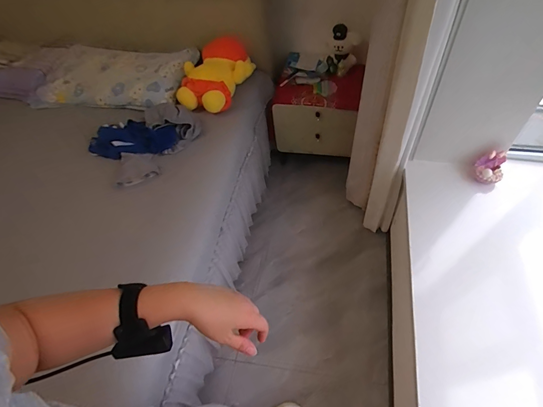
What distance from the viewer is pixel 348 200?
166.2 cm

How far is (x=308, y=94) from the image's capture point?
148.6cm

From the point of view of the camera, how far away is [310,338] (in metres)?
1.31

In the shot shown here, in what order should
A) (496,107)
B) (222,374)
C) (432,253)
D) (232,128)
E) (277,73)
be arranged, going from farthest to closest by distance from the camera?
1. (432,253)
2. (277,73)
3. (232,128)
4. (222,374)
5. (496,107)

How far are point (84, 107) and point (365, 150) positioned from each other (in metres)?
1.22

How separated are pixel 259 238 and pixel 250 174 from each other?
37.6 centimetres

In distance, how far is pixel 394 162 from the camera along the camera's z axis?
119.7cm

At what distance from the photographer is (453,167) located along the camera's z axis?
3.858 feet

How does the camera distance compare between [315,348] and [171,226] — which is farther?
[171,226]

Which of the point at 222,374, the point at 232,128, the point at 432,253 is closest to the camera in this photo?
the point at 222,374

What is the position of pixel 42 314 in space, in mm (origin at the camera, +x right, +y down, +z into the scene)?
(-270, 133, 408)

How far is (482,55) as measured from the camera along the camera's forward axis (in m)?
0.89

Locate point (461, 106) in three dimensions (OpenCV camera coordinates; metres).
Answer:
(0.656, -0.334, 1.018)

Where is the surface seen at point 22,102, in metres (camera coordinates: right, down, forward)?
(-1.032, -0.425, 1.445)

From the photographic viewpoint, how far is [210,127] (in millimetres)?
1352

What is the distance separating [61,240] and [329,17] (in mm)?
1836

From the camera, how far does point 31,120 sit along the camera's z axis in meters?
1.46

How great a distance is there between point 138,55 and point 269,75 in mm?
568

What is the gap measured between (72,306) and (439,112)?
1.14 meters

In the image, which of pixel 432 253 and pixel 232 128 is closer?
pixel 232 128

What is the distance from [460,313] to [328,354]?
108.6 centimetres

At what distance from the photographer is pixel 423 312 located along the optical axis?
2.05 metres
